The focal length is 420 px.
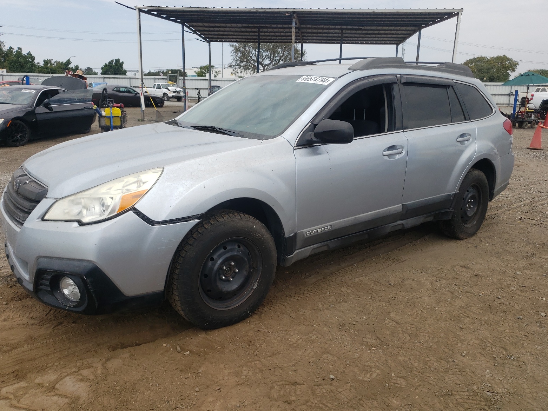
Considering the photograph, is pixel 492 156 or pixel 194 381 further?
pixel 492 156

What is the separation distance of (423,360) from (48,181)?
2.49 metres

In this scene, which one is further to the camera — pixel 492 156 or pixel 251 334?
pixel 492 156

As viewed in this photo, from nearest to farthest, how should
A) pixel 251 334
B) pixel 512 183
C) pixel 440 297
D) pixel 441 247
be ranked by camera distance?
pixel 251 334
pixel 440 297
pixel 441 247
pixel 512 183

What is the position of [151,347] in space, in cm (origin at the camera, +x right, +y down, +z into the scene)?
(-75, 87, 258)

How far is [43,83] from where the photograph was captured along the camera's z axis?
1348cm

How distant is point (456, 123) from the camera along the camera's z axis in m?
4.18

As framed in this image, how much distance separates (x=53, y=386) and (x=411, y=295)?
2545mm

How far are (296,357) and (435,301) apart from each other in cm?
136

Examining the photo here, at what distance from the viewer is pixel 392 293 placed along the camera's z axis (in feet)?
11.1

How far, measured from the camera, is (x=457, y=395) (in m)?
2.26

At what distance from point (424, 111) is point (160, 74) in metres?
72.9

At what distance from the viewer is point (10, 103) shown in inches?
424

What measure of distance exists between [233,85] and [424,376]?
3027mm

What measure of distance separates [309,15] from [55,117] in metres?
9.89

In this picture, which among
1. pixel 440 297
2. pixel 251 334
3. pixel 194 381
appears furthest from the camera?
pixel 440 297

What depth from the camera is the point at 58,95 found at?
458 inches

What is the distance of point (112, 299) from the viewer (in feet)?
7.59

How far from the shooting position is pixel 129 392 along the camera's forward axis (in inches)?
86.0

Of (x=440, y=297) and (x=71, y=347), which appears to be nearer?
(x=71, y=347)

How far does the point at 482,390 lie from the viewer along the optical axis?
2304mm

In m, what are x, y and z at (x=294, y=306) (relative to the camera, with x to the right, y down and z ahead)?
(0.15, 0.75, 3.13)

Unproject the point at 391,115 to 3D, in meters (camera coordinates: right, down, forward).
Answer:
(1.01, -0.77, 3.63)
